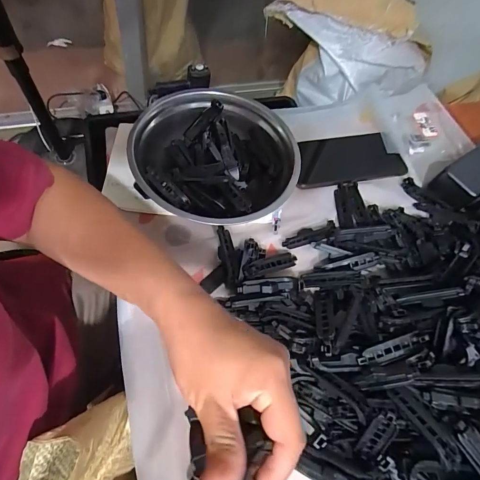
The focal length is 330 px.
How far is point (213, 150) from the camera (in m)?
0.390
